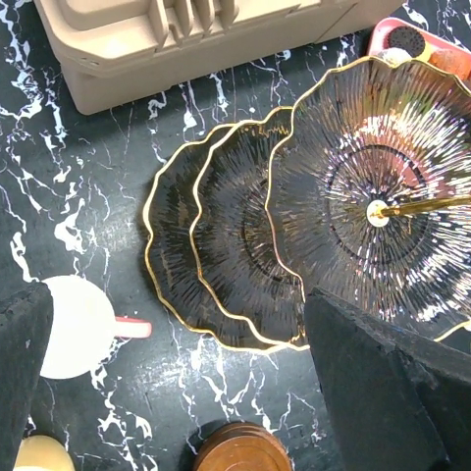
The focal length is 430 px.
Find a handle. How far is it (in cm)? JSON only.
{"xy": [131, 328], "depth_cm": 36.7}
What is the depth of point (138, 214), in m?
0.468
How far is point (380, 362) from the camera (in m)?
0.092
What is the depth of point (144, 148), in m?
0.475
